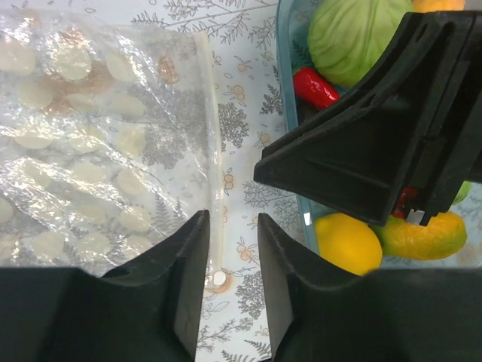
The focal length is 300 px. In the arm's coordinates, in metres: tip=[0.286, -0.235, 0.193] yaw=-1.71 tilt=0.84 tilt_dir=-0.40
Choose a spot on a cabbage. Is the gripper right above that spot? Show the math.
Cabbage: at (350, 32)
Where the gripper would land: (189, 188)
Error right in the picture ≈ 0.131 m
Error up in the picture ≈ 0.145 m
Picture right, in the arm's axes = (cos(yaw), sin(yaw)) = (cos(-1.71), sin(-1.71)) = (-0.139, -0.990)
Picture up, in the arm's axes = (-sin(yaw), cos(yaw)) = (0.990, -0.139)
Move = error right * picture right + error up * picture up = 0.131 * (-0.139, -0.990) + 0.145 * (0.990, -0.139) = (0.125, -0.150) m
Goal = tip + move = (0.286, -0.235) + (0.125, -0.150) = (0.411, -0.385) m
Distance to move = sqrt(0.125^2 + (-0.150)^2) = 0.195 m
Lined up (within 0.02 m)? 0.195 >= 0.02, so no
